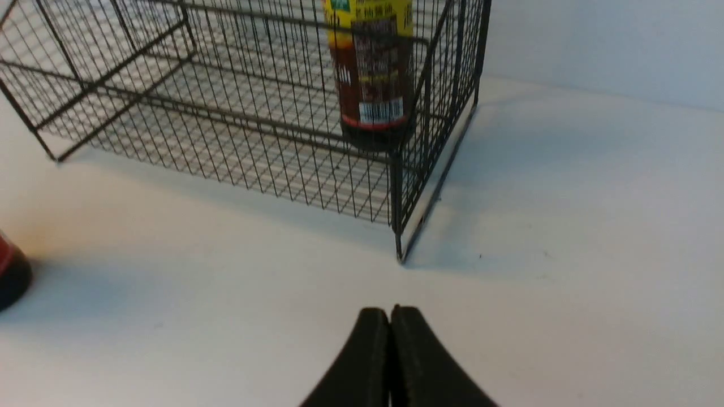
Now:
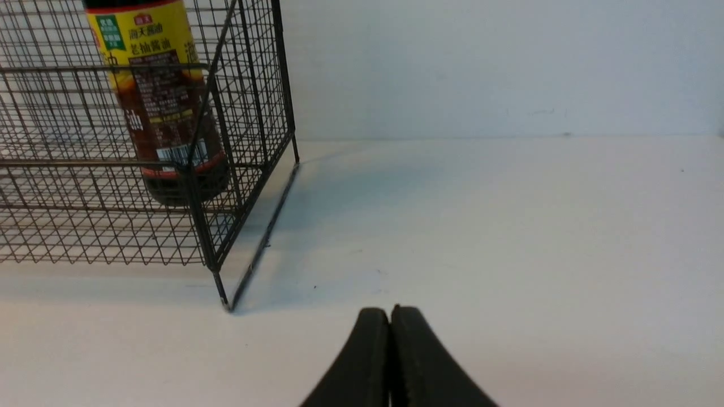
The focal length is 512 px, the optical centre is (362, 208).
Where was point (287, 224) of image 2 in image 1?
[458, 178]
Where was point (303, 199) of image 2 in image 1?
[477, 151]
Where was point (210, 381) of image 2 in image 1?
hidden
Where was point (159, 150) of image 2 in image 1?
[362, 104]
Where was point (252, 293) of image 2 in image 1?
[422, 249]
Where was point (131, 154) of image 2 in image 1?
[319, 69]
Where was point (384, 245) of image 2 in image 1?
[553, 224]
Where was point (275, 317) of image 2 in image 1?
[441, 279]
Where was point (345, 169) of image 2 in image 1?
[523, 121]
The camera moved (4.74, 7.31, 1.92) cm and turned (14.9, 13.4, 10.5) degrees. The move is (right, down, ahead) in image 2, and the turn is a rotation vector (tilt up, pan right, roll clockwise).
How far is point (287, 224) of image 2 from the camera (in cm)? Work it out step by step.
Same point in image 1: (458, 178)
Lens distortion: small
Without the rotation = (458, 178) rotated by (-14.9, -13.4, -10.5) degrees = (343, 306)
Disparity in y = 306 - 224 = 82 px
Pixels from centre = 306 - 208 = 98 px
Depth = (focal length * move down - pixels from centre * move ahead) / disparity = (512 * 7.31 - 98 * 1.92) / 82 = (3742.72 - 188.16) / 82 = 3554.56 / 82 = 43.3 cm
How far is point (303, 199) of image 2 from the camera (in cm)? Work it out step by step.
Same point in image 1: (477, 151)
Lens distortion: small
Without the rotation = (477, 151) rotated by (-14.9, -13.4, -10.5) degrees = (356, 276)
Disparity in y = 276 - 199 = 77 px
Pixels from centre = 276 - 208 = 68 px
Depth = (focal length * move down - pixels from centre * move ahead) / disparity = (512 * 7.31 - 68 * 1.92) / 77 = (3742.72 - 130.56) / 77 = 3612.16 / 77 = 46.9 cm
